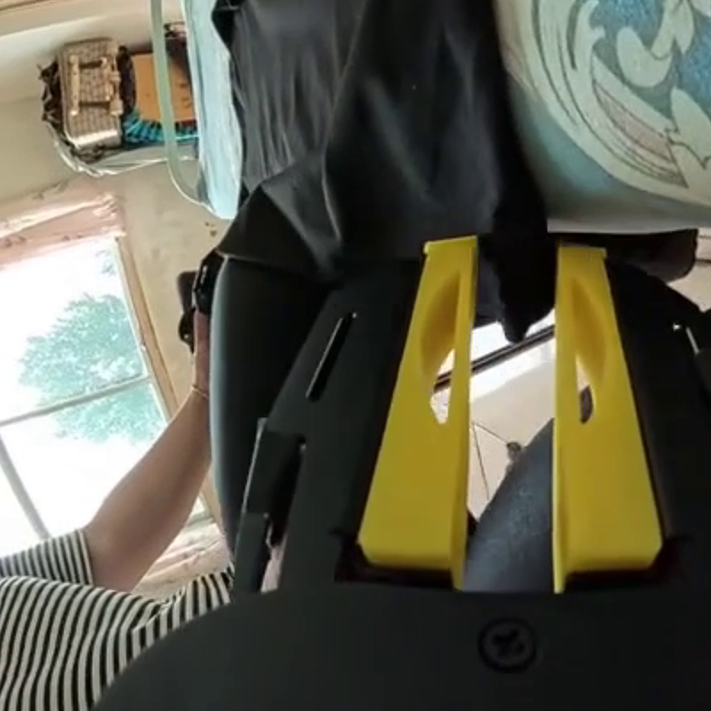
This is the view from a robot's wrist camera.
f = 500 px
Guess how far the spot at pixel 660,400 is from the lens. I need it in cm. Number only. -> 7.0
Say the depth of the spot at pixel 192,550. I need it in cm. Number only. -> 375.3
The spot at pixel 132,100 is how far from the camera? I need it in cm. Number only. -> 230.1
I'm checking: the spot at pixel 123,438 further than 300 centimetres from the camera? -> yes
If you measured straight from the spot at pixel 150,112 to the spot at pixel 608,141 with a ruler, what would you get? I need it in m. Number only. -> 2.794
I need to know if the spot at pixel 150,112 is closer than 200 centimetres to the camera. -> no
